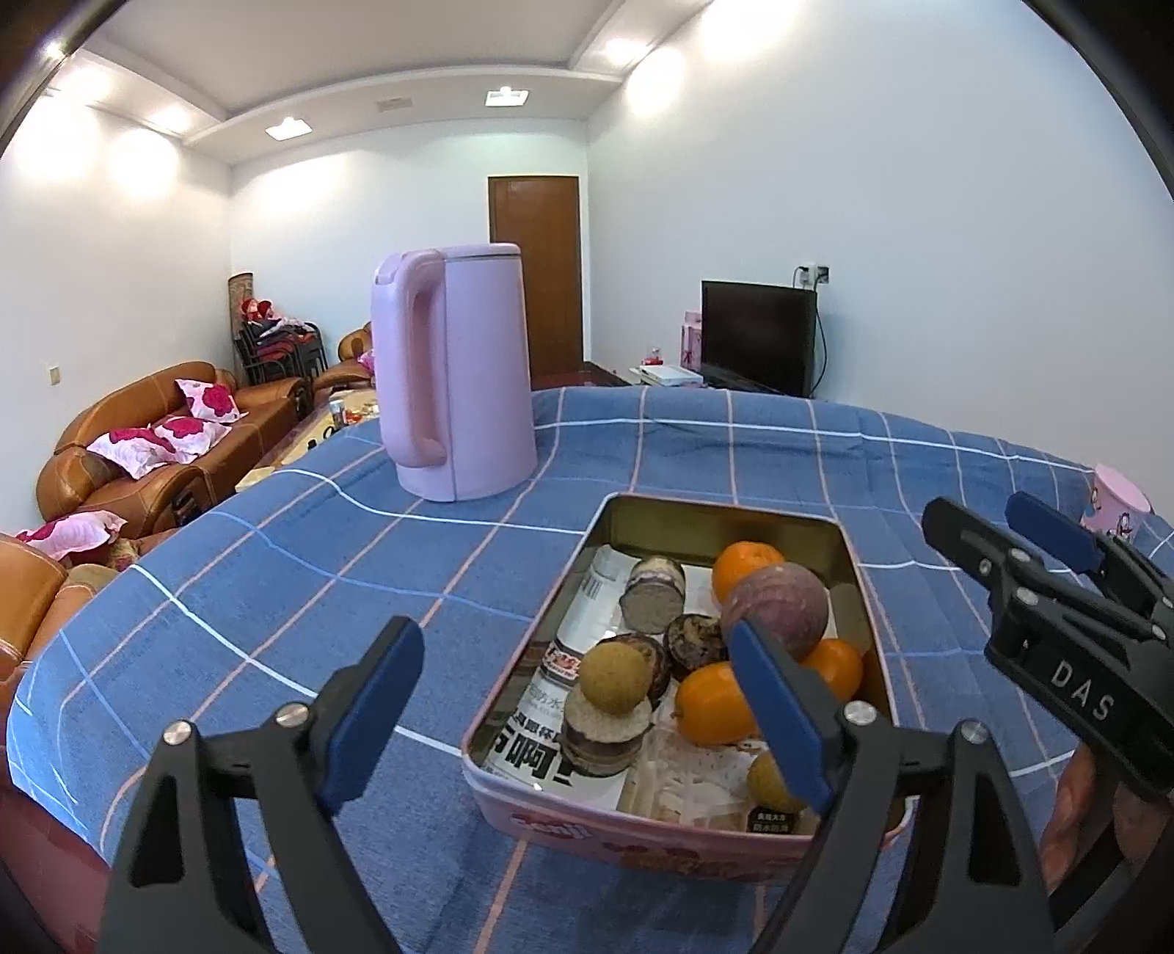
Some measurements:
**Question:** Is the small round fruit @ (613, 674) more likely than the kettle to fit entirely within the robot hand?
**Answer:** yes

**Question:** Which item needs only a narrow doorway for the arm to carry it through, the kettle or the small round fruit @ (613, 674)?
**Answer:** the small round fruit

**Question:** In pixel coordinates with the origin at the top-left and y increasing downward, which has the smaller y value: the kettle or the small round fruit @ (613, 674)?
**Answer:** the kettle

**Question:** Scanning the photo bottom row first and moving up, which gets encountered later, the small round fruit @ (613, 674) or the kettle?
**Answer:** the kettle

